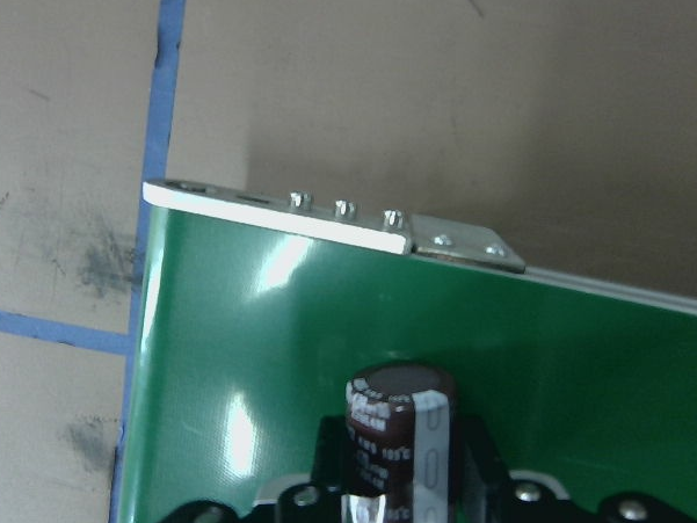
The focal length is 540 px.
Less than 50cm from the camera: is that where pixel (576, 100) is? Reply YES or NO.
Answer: YES
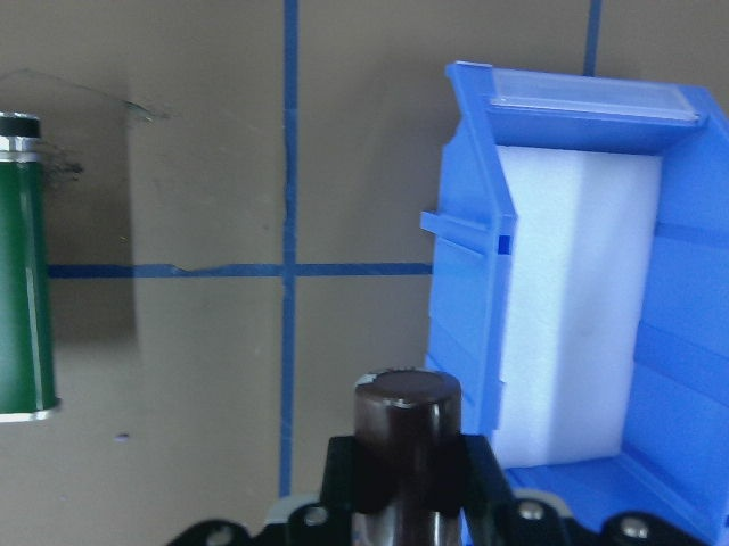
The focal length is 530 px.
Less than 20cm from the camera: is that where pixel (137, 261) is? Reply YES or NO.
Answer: NO
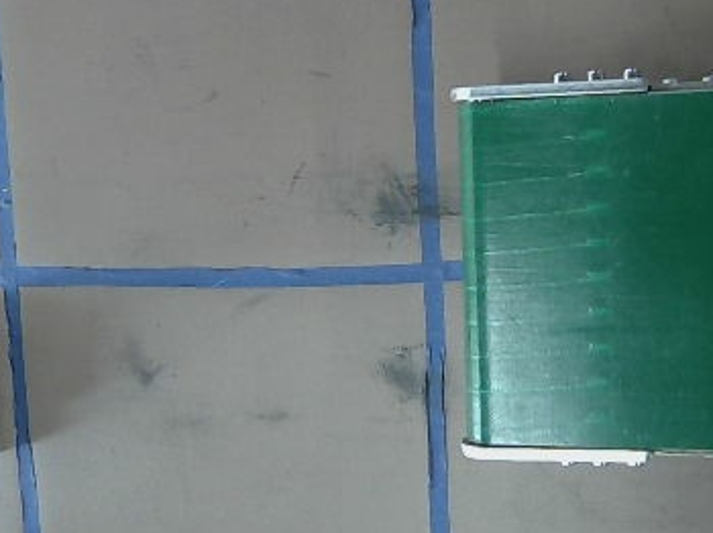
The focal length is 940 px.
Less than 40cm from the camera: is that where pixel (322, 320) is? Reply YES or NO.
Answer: NO
